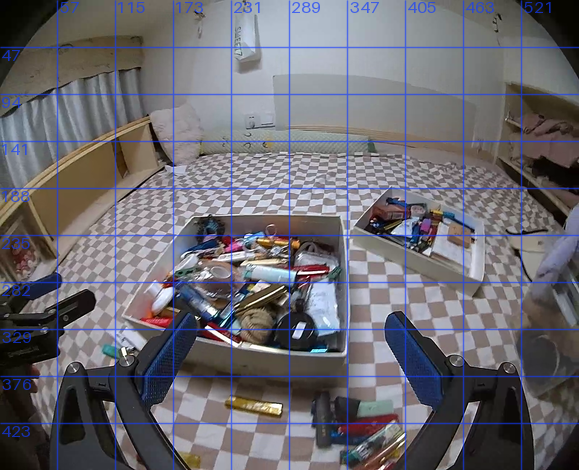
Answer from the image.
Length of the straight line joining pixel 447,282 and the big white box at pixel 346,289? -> Approximately 267 millimeters
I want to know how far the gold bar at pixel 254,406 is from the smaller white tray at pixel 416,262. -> Approximately 391 millimeters
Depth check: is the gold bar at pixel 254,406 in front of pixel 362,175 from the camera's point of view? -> Yes
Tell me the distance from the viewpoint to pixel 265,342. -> Approximately 249 millimeters
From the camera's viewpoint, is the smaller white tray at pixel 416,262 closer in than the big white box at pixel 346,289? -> No
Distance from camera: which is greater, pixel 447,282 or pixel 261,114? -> Pixel 261,114
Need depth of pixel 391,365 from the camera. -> Approximately 279 millimeters
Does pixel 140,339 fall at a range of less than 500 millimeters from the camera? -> Yes
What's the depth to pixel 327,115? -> Approximately 995 millimeters
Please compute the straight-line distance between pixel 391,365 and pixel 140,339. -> Approximately 417 millimeters
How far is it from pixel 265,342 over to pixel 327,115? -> Approximately 1116 millimeters
